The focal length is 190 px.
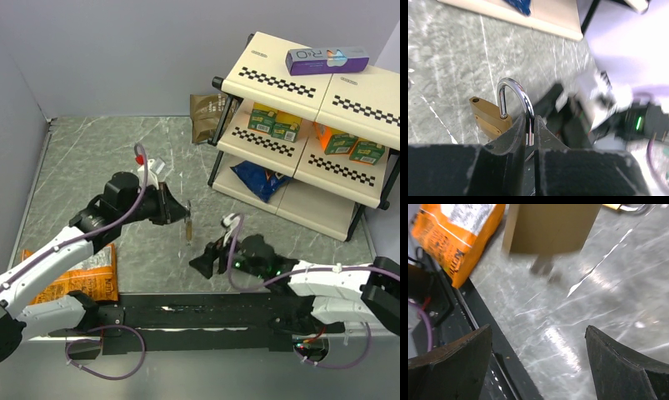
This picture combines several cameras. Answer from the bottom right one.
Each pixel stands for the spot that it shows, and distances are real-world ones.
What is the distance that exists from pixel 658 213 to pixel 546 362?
21.7cm

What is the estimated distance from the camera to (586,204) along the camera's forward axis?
11.3cm

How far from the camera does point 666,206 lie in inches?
8.43

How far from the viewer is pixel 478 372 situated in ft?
0.391

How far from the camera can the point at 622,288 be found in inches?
8.35

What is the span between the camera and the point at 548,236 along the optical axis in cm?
11.3

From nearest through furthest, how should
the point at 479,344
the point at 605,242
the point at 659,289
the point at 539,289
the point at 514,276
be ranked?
the point at 479,344
the point at 659,289
the point at 605,242
the point at 539,289
the point at 514,276

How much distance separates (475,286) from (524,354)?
0.161m

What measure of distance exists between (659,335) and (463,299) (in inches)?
12.18

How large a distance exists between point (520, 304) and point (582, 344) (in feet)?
0.354

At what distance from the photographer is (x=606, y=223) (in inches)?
9.74

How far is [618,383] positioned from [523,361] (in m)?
0.178

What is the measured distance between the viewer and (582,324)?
0.732 feet

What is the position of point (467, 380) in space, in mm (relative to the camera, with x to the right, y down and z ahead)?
(-38, 42, 103)

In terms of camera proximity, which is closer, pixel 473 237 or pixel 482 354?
pixel 482 354

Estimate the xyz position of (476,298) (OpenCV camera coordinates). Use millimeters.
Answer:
(-108, -7, 337)

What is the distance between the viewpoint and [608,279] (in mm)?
224

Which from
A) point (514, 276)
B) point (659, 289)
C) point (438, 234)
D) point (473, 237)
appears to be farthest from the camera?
point (438, 234)

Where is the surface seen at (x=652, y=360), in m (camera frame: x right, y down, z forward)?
(0.049, 0.025, 0.080)

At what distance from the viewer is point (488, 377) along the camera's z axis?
265 mm

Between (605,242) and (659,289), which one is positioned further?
(605,242)

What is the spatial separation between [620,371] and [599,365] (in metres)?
0.034

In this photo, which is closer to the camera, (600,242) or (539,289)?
(600,242)
